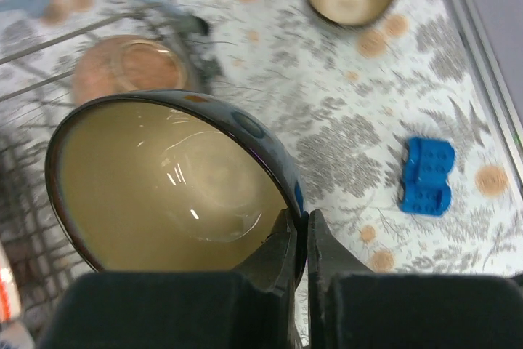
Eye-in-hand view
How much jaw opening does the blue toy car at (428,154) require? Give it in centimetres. 5cm
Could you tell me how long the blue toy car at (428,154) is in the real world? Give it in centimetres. 9cm
